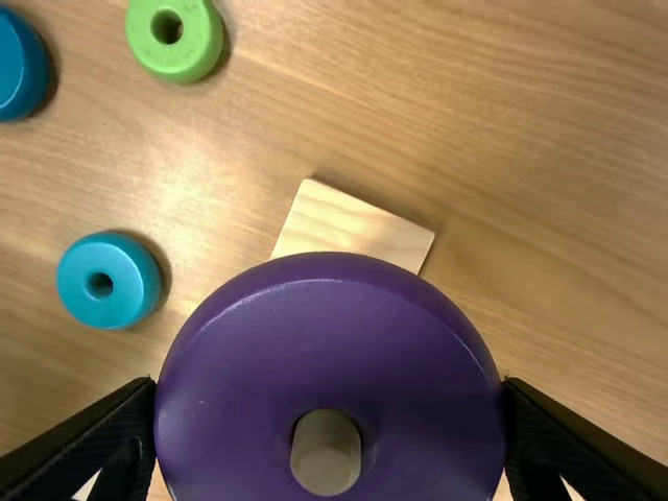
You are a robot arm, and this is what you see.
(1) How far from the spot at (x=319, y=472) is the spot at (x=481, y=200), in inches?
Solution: 8.3 in.
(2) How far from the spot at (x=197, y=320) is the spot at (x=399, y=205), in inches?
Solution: 7.4 in.
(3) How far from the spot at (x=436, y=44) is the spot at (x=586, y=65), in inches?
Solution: 3.4 in.
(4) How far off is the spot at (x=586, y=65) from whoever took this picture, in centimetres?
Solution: 23.0 cm.
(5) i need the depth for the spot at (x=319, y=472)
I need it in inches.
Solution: 2.9 in.
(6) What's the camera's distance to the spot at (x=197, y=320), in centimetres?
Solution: 8.4 cm.
